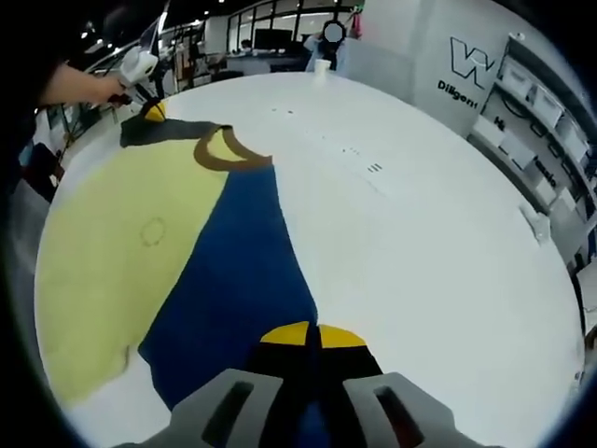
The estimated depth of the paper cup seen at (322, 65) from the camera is 0.600 m.
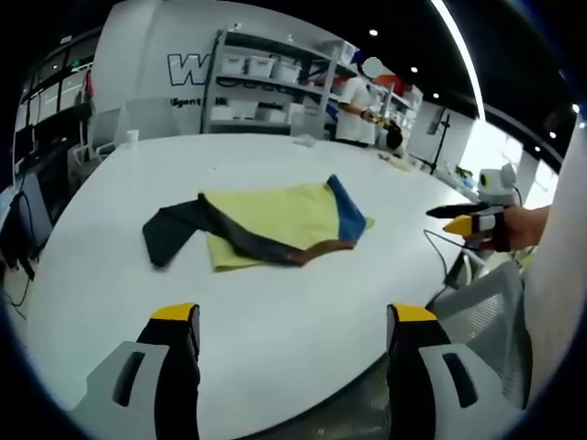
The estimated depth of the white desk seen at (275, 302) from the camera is 0.231 m.
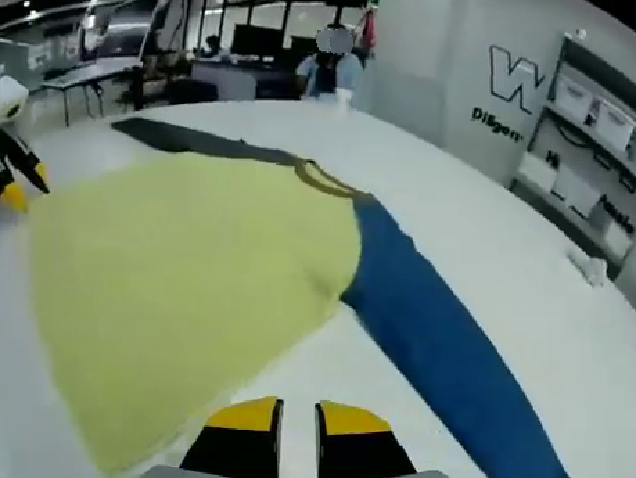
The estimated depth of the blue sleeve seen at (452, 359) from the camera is 0.229 m.
